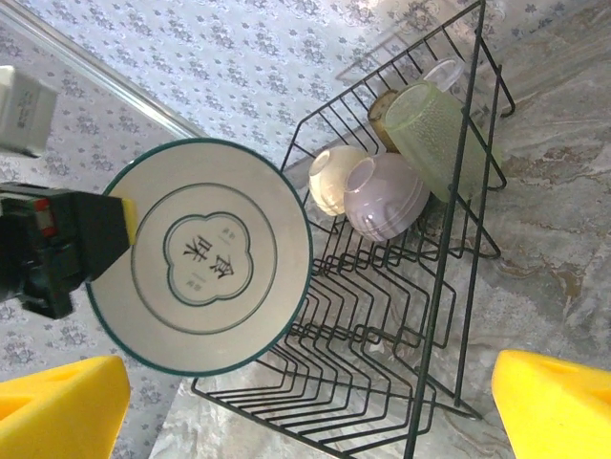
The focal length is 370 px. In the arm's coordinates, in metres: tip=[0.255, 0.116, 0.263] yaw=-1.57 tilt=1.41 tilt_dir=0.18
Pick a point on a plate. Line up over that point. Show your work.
Plate: at (206, 289)
Spot straight below the gripper: below the image
Offset right in the image ≈ -0.170 m
Offset up in the image ≈ 0.165 m
Image right, in the arm's axes = (cos(yaw), sin(yaw)) = (cos(-1.57), sin(-1.57)) = (0.001, -1.000)
Image up, in the arm's axes = (-sin(yaw), cos(yaw)) = (1.000, 0.001)
Move = offset right × image right + offset up × image up = -0.170 × (0.001, -1.000) + 0.165 × (1.000, 0.001) = (0.165, 0.170) m
New position = tip + move = (0.255, 0.116) + (0.165, 0.170) = (0.420, 0.286) m
Length of the move = √(0.165² + 0.170²) = 0.237 m
Lined up already (within 0.02 m)? 0.237 ≥ 0.02, so no
